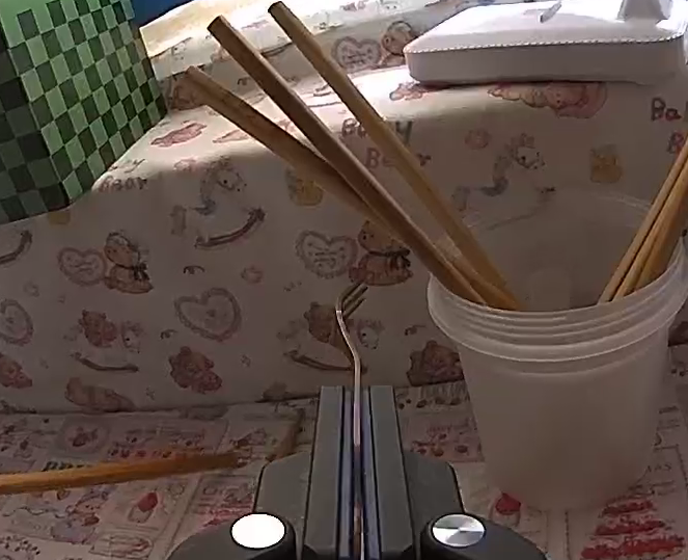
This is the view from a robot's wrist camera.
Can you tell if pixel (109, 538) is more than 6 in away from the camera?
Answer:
Yes
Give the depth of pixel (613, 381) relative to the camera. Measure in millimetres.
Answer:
198 mm
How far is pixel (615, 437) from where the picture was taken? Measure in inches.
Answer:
8.5 in
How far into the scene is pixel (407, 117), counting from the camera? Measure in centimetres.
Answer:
25.9 cm
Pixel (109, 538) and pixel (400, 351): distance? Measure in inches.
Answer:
6.9 in
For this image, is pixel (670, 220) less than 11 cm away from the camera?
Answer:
No
